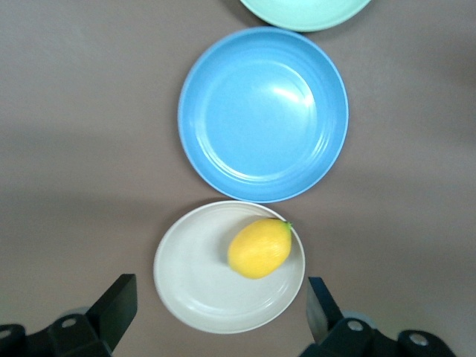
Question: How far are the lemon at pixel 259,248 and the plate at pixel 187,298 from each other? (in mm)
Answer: about 139 mm

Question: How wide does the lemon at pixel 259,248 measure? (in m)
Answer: about 0.084 m

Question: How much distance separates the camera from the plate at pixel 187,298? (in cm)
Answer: about 39.0 cm

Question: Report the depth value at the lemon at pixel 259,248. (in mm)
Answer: about 331 mm

